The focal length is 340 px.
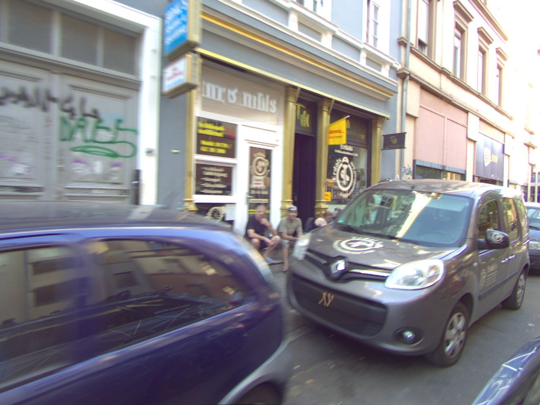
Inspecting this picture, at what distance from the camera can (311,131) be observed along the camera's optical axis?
25.7 ft

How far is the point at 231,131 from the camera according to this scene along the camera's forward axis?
6207 mm

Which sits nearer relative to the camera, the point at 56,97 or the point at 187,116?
the point at 56,97

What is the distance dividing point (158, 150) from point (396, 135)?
22.1 ft

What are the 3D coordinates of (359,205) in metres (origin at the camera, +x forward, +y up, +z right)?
(4.55, -0.04, 1.18)

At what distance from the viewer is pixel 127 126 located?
485 cm

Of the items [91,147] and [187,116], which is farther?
[187,116]

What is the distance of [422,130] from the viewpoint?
36.3 ft

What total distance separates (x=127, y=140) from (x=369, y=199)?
3.55 m

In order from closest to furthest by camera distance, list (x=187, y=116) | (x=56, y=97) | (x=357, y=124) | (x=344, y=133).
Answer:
(x=56, y=97) → (x=187, y=116) → (x=344, y=133) → (x=357, y=124)

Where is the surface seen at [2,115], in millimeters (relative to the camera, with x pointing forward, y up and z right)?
(3820, 1017, -3243)

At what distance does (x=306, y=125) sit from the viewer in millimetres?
7682

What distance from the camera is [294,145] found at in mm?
8106

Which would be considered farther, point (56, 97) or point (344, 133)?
point (344, 133)

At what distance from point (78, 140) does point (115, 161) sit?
0.55 m

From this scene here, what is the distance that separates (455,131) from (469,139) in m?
1.47

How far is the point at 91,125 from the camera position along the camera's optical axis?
14.8ft

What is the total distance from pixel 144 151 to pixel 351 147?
18.7 ft

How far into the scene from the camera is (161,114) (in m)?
5.00

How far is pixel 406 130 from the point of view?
1050cm

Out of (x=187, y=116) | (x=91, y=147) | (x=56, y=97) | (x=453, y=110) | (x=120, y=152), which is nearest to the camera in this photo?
(x=56, y=97)

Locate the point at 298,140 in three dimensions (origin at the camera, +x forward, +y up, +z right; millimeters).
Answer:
(8114, 1441, 676)

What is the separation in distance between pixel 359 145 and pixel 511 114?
1374cm
